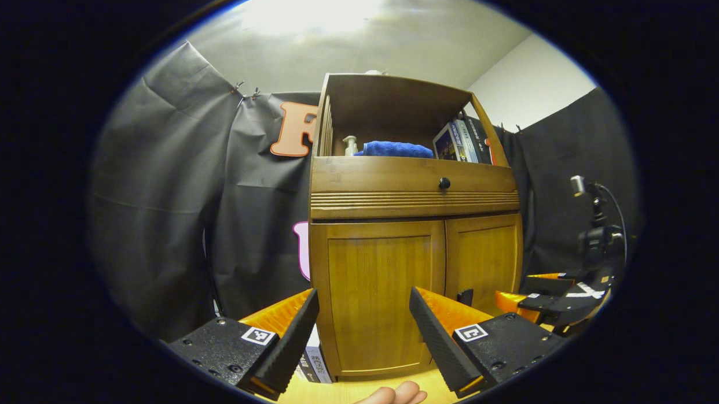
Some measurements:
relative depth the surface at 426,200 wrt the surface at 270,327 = 301 millimetres
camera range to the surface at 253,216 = 614 millimetres
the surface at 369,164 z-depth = 387 millimetres
